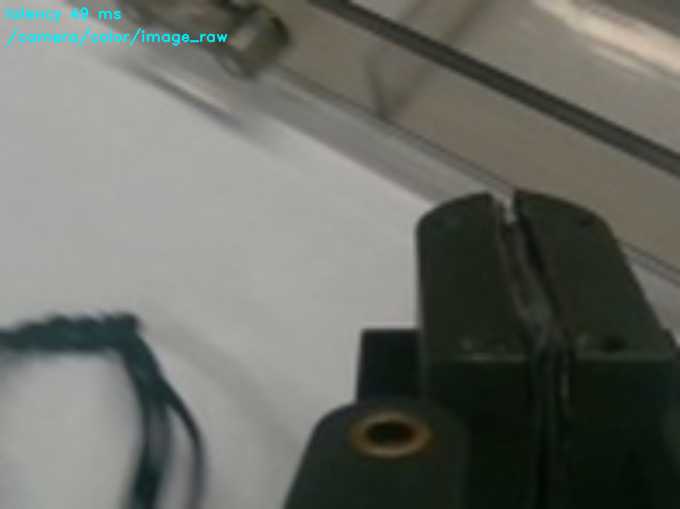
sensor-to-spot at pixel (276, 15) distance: 172 millimetres.
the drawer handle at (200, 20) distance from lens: 178 millimetres.
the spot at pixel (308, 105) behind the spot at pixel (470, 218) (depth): 91 millimetres.
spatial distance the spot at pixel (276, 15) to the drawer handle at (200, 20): 15 millimetres.
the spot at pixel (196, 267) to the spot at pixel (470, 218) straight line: 86 millimetres.
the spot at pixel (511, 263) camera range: 87 millimetres.
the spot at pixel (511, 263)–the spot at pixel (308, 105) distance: 105 millimetres.
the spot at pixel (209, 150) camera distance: 184 millimetres.
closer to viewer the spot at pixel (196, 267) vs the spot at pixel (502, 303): The spot at pixel (502, 303).
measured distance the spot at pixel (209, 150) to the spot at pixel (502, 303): 113 millimetres.
